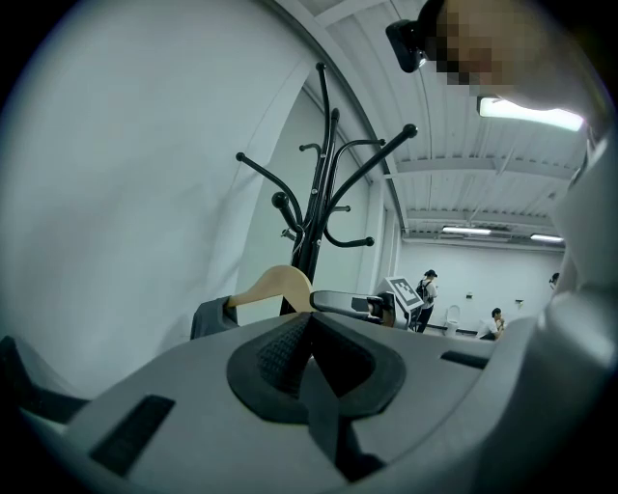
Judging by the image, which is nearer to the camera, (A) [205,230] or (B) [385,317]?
(B) [385,317]

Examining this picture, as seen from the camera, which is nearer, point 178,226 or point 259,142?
point 178,226

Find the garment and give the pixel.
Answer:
(209, 315)

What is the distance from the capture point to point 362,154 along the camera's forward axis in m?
1.419

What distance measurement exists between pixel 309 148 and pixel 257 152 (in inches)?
7.32

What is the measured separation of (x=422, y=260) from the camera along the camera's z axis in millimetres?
3635

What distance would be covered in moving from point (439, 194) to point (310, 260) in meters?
3.113

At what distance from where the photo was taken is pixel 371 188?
1.876 meters

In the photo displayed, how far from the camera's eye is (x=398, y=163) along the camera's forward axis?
1.719m

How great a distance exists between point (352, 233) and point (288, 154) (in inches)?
40.03

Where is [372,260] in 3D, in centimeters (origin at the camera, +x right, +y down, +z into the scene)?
(76.4, 19.7, 169.0)

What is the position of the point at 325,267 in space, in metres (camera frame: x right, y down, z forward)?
(0.127, 0.178, 1.117)

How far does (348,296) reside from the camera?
195mm

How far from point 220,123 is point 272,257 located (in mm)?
595

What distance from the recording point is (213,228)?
0.369m

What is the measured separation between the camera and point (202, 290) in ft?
1.138

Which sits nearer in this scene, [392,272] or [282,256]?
[282,256]

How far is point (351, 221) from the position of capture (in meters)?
1.453
